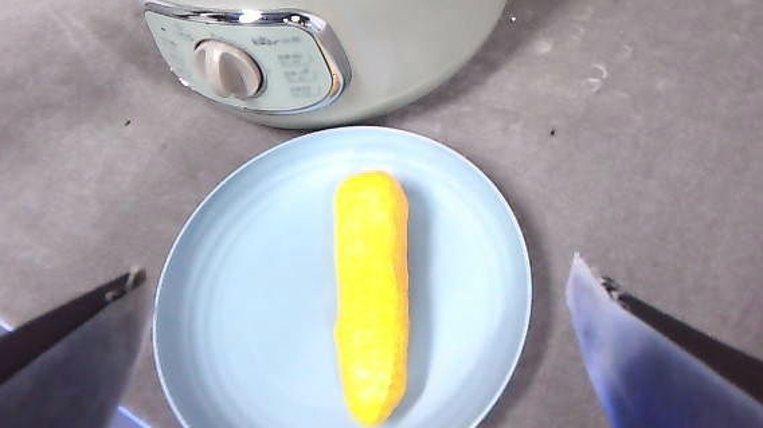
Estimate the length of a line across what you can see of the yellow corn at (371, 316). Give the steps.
Real span ~ 12.7 cm
Edge pixels: (371, 172), (371, 424)
Span in the image = 424 - 172 = 252 px
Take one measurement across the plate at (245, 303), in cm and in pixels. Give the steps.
Real span ~ 19.9 cm
Edge pixels: (154, 348), (529, 262)
Span in the image = sqrt((529 - 154)**2 + (348 - 262)**2) = 385 px
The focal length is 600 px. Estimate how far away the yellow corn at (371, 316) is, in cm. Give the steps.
Depth = focal length * real span / span in the image = 600 * 12.7 / 252 = 30.2 cm
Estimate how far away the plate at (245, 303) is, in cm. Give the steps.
Depth = focal length * real span / span in the image = 600 * 19.9 / 385 = 31.0 cm
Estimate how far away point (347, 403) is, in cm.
29.7
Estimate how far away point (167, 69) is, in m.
0.47
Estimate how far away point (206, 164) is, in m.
0.41
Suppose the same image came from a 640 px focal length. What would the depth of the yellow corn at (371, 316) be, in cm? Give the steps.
Depth = focal length * real span / span in the image = 640 * 12.7 / 252 = 32.3 cm
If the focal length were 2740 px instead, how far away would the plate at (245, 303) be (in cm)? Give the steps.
Depth = focal length * real span / span in the image = 2740 * 19.9 / 385 = 141.6 cm
